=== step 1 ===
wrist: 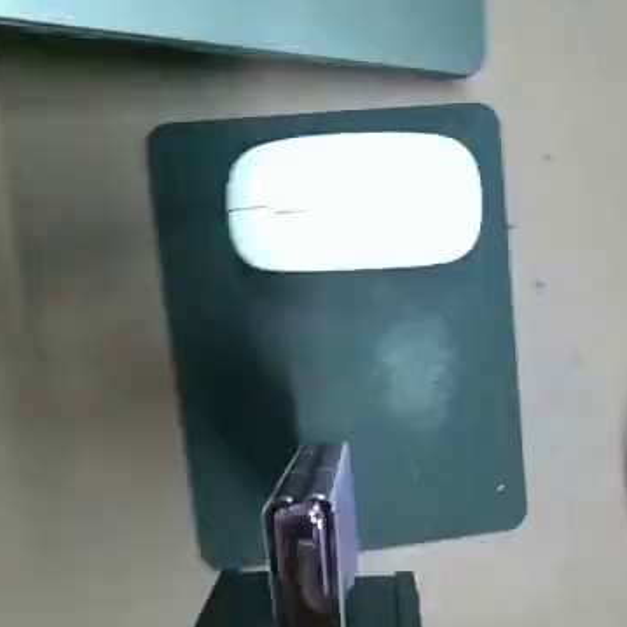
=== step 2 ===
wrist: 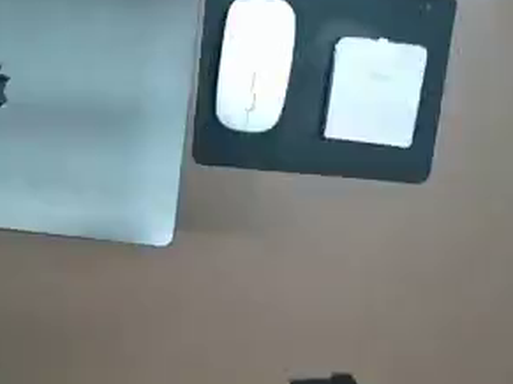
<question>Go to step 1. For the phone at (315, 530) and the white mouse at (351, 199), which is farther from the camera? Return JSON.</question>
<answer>{"estimate": "white mouse"}</answer>
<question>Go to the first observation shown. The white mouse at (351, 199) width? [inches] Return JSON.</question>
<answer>{"estimate_in": 2.3}</answer>
